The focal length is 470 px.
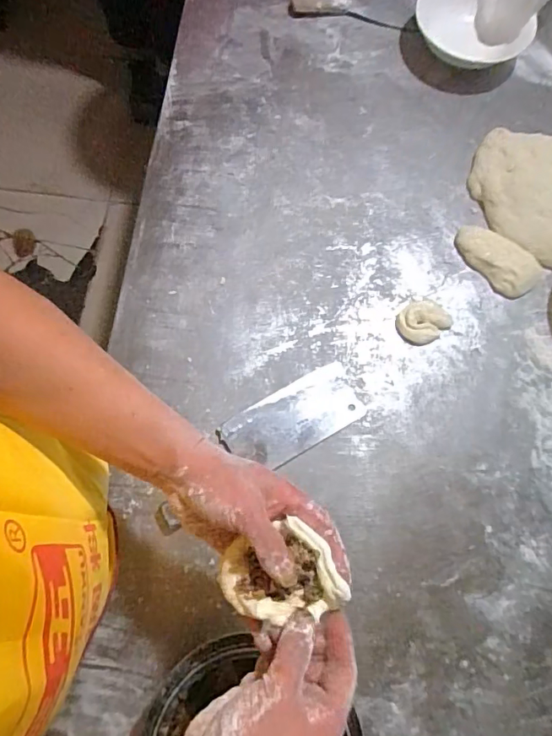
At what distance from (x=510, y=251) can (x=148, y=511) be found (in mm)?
572

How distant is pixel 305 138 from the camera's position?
0.692 metres

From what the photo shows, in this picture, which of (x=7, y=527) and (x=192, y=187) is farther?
(x=192, y=187)

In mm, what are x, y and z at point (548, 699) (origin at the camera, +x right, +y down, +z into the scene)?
(296, 359, 524)

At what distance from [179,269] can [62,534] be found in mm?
387

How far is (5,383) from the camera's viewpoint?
1.182ft

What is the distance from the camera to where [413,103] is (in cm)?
70.5

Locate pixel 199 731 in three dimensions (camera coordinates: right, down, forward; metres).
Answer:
(-0.048, 0.229, 0.303)

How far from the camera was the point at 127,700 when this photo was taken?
0.507m

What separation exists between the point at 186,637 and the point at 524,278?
608mm

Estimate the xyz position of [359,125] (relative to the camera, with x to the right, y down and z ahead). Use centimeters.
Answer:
(12.4, -36.0, 69.5)

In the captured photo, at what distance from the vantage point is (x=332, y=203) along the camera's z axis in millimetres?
667

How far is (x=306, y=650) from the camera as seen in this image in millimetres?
321

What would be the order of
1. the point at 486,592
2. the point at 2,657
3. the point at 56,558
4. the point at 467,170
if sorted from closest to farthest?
1. the point at 2,657
2. the point at 56,558
3. the point at 486,592
4. the point at 467,170

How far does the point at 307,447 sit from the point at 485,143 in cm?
50.2

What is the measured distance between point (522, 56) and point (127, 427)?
29.98 inches

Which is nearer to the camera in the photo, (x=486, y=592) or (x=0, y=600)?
(x=0, y=600)

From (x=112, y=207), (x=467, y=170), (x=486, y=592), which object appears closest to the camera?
(x=486, y=592)

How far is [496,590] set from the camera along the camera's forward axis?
1.793ft

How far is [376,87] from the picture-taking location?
27.84 inches

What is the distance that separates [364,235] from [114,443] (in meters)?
0.450

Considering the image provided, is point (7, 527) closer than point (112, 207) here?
Yes

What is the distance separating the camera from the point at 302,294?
63.0 centimetres
